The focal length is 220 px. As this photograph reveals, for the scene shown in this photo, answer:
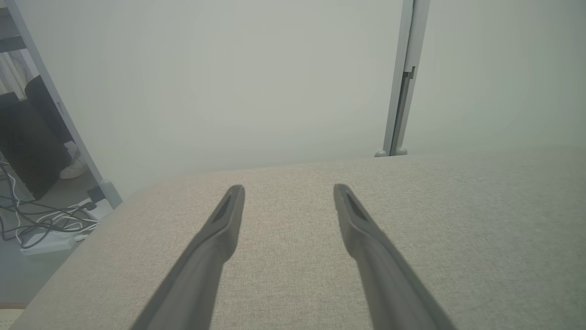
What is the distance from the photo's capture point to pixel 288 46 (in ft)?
1.966

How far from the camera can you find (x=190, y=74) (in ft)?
1.978

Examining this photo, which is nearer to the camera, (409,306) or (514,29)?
(409,306)

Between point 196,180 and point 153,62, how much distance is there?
1.230 ft

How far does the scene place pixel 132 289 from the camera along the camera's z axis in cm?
24.6

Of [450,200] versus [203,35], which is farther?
[203,35]

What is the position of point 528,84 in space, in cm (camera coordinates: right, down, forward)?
(77.8, -30.3, 69.5)

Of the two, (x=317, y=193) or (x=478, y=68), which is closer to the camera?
(x=317, y=193)

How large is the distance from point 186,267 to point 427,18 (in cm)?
81.4

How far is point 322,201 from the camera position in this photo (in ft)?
1.145

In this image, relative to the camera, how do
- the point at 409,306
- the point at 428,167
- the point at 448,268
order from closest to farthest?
the point at 409,306
the point at 448,268
the point at 428,167

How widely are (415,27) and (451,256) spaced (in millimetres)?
650

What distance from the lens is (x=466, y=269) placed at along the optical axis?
23.2 cm

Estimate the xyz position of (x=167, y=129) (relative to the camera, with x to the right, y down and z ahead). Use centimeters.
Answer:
(-37.8, -14.0, 66.4)

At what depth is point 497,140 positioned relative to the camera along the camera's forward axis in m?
0.793

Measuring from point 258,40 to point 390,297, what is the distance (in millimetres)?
664

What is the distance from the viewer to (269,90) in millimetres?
646

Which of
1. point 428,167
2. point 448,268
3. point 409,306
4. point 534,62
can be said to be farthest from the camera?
point 534,62

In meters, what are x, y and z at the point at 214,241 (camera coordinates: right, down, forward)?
(-0.028, 0.024, 0.079)

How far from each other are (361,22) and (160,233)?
678mm

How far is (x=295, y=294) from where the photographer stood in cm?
22.7

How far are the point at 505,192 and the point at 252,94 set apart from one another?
60.6cm

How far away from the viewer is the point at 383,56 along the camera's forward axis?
2.081ft
